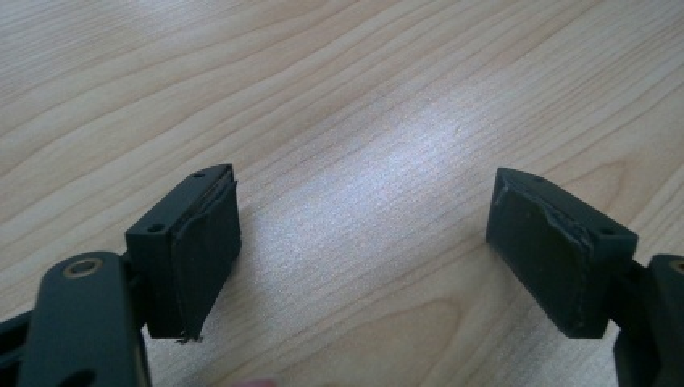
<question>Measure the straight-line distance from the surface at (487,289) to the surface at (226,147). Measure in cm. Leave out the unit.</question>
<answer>9.4</answer>
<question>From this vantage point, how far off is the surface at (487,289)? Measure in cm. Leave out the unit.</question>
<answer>10.1</answer>
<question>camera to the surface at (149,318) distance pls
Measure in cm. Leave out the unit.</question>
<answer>6.7</answer>
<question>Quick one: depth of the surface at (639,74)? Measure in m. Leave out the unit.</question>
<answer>0.138</answer>
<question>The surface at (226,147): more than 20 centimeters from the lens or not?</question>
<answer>no</answer>
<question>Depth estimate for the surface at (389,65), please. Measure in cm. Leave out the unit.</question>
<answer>13.6</answer>
